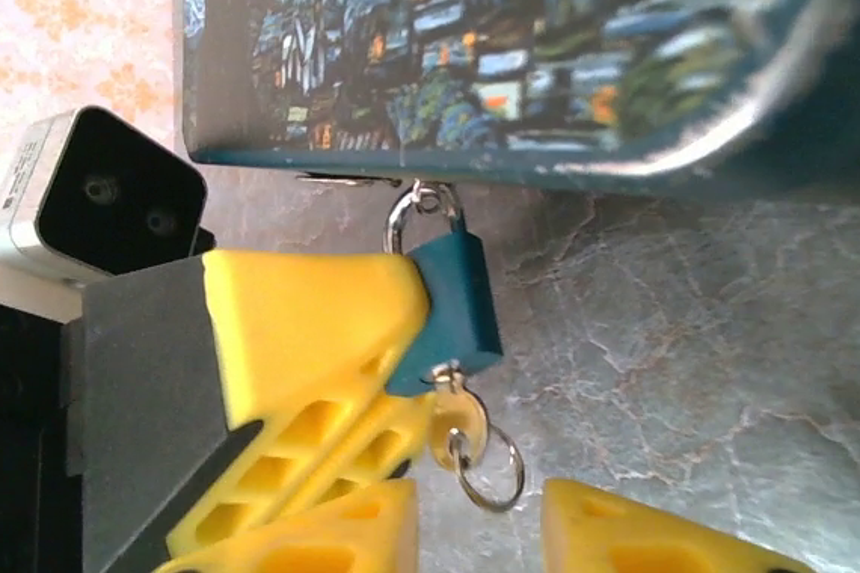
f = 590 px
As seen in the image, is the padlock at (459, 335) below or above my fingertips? The padlock at (459, 335) appears above the fingertips in the image.
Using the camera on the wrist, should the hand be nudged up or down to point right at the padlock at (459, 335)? Up from the camera's view.
